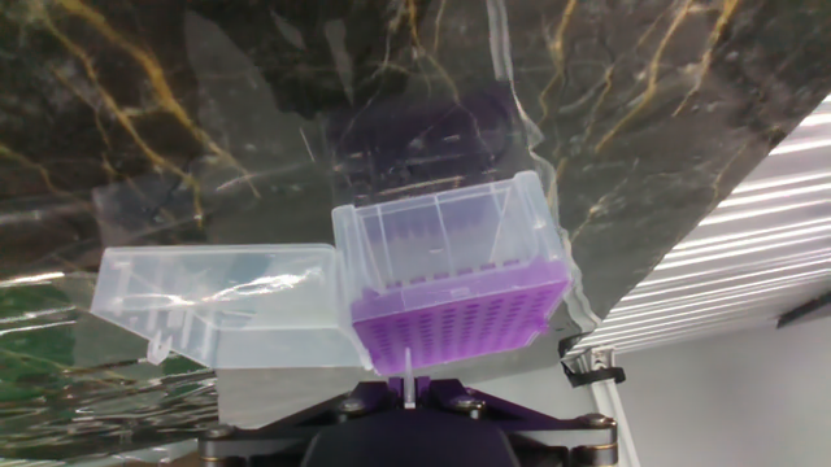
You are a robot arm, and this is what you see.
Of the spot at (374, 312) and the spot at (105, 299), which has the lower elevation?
It's the spot at (105, 299).

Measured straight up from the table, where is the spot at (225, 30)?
Its height is 0.0 centimeters.

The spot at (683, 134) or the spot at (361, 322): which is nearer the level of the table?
It's the spot at (683, 134).

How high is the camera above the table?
It's 9.7 centimeters up.

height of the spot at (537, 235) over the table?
Its height is 2.5 centimeters.

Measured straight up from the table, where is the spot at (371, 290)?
It's 3.3 centimeters up.

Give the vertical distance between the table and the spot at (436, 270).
It's 3.1 centimeters up.

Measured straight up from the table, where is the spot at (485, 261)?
Its height is 3.1 centimeters.

